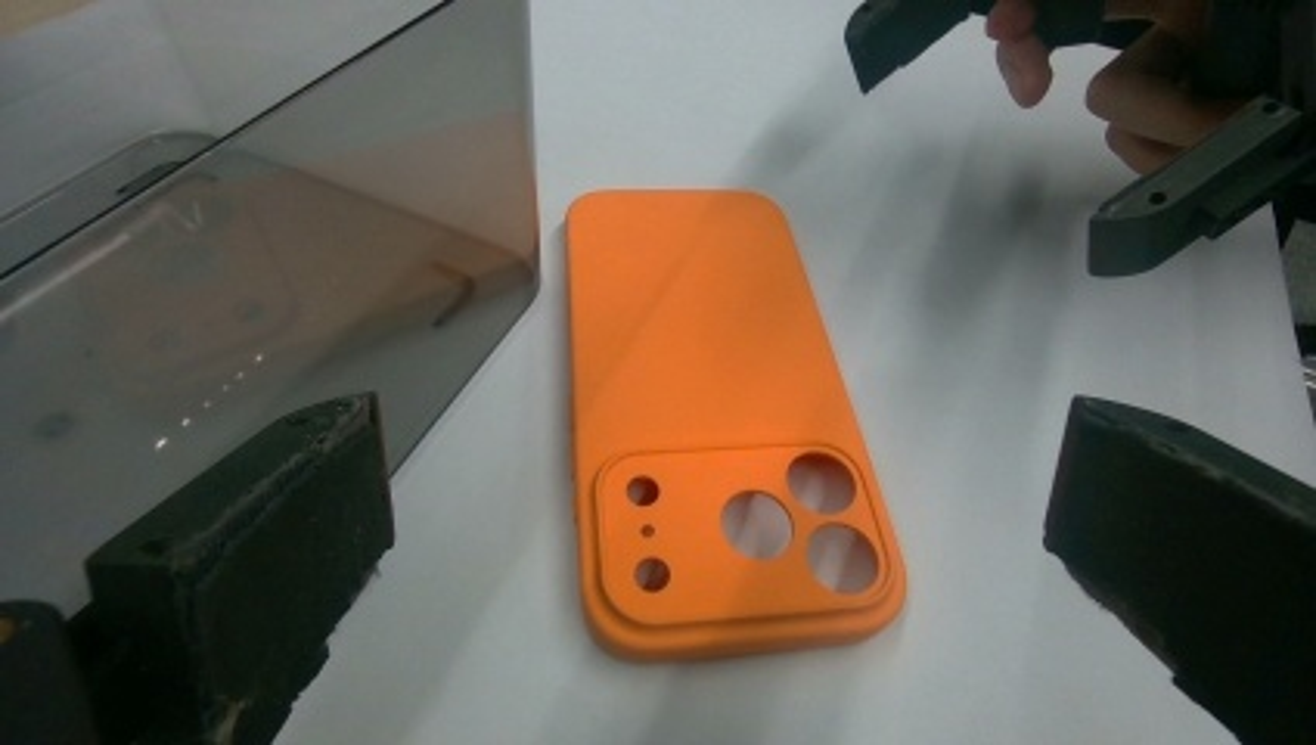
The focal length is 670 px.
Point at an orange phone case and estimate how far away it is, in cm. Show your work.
Pixel: (743, 554)
Endpoints: (575, 431), (851, 409)
Apparent size = √((851 - 575)² + (431 - 409)²) = 277 px
Real size ≈ 7.2 cm
Depth = focal length × real size / apparent size = 670 × 7.2 / 277 = 17.4 cm
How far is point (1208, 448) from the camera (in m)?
0.07
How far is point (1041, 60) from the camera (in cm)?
20.4
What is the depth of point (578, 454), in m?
0.16
